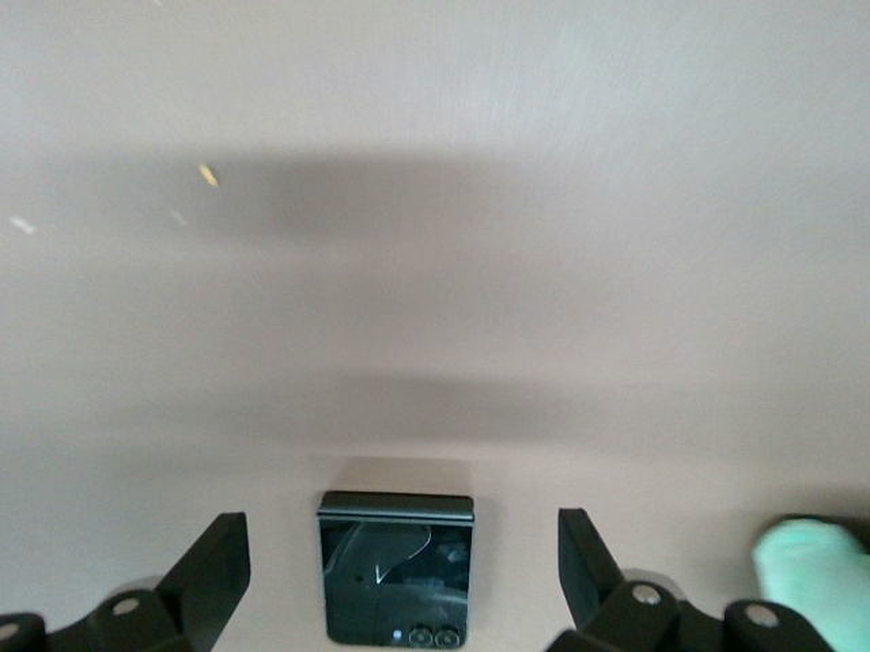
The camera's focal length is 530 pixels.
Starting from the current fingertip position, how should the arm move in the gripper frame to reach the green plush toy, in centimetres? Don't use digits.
seventeen centimetres to the right, five centimetres down, five centimetres forward
